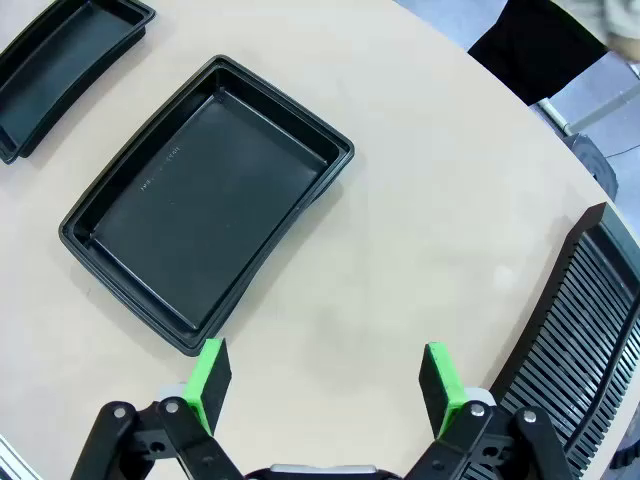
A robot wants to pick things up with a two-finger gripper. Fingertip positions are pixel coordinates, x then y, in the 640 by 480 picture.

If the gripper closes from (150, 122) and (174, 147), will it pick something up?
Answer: Yes

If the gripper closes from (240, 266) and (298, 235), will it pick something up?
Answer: No

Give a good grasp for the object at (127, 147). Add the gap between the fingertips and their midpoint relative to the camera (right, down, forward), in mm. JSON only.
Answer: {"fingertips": [[243, 231], [296, 270]], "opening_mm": 47, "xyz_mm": [-36, 1, 256]}

